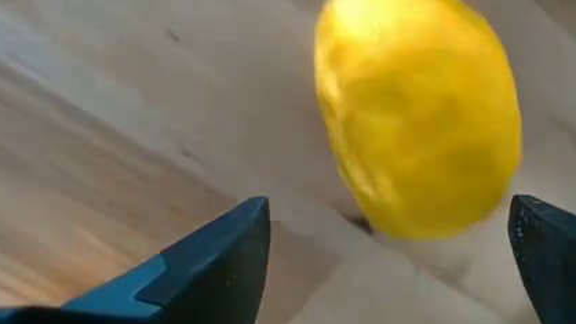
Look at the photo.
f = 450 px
Determine the distance from the surface at x=19, y=240 to the lemon seen at x=419, y=101. In cm, please. 12.5
what is distance between the surface at x=350, y=117 and the surface at x=197, y=164
In cm, please. 6.1
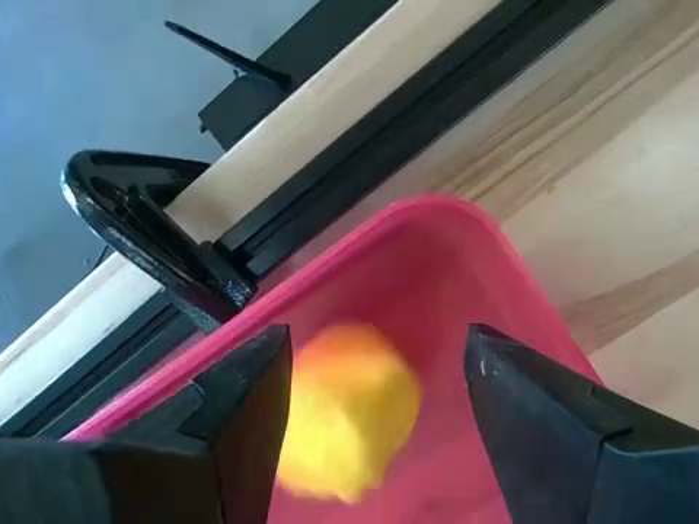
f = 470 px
Determine the distance from the surface at x=34, y=399 to the surface at x=411, y=501. In cm, please. 15.5
what is distance between the surface at x=495, y=106 and the yellow lemon seen at x=341, y=408
In cm, please. 11.2
